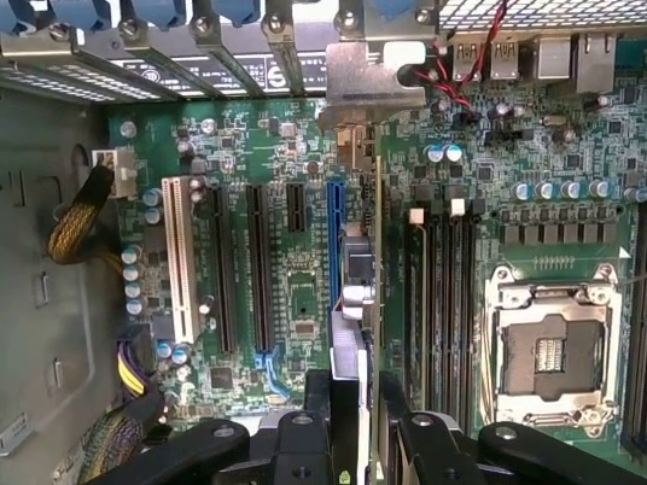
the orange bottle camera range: No orange bottle in this image
